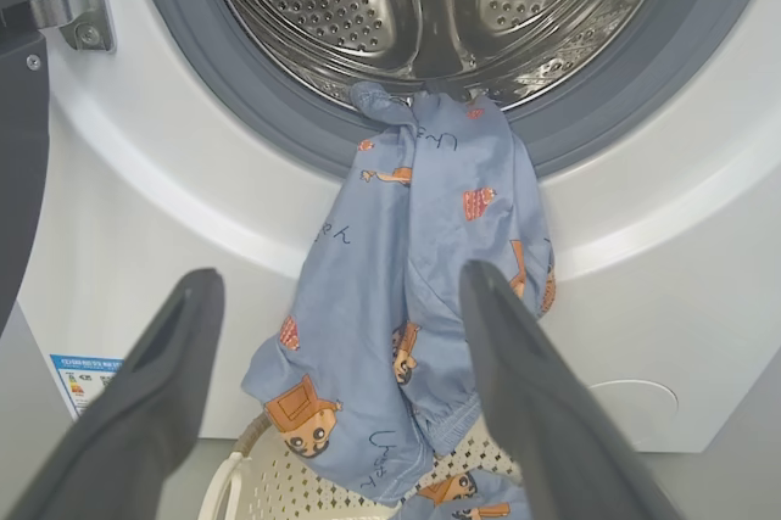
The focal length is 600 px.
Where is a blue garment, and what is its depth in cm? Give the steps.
Pixel: (361, 380)
Opposite edges: (342, 485), (486, 103)
Size in the image = √((486 − 342)² + (485 − 103)²) = 408 px
True size ≈ 26.7 cm
Depth = focal length × true size ÷ size in the image = 600 × 26.7 ÷ 408 = 39.3 cm
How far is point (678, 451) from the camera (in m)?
0.543
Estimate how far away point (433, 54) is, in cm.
67.5
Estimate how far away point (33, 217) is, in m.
0.303
